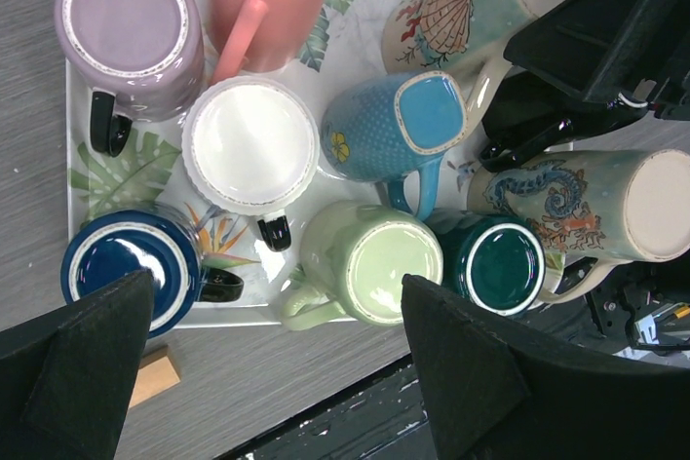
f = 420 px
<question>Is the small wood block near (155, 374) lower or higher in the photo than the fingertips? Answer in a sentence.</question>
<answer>The small wood block near (155, 374) is lower in the photo.</answer>
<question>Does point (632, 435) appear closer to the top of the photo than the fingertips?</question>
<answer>No.</answer>
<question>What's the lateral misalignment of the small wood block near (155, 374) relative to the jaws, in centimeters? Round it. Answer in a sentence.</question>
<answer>Lining my fingers up with the small wood block near (155, 374) takes a sideways move of 10 centimeters to the left.</answer>
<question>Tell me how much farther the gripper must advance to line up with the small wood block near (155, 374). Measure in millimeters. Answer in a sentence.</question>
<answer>Looking down the gripper's axis, the fingertips are behind the small wood block near (155, 374) by 41 millimeters.</answer>
